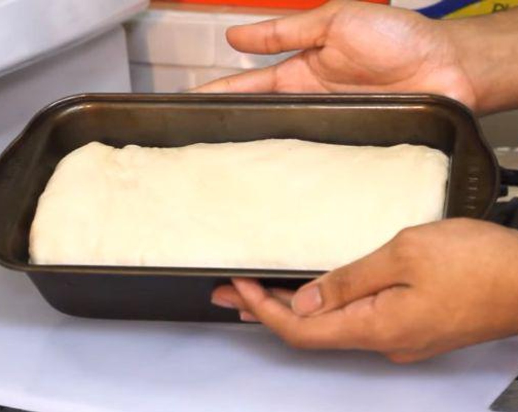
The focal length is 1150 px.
Input: At what distance from the camera does the raw bread dough appear?
Output: ~62.2 centimeters.
Input: The raw bread dough length?
Output: ~22.0 centimeters.
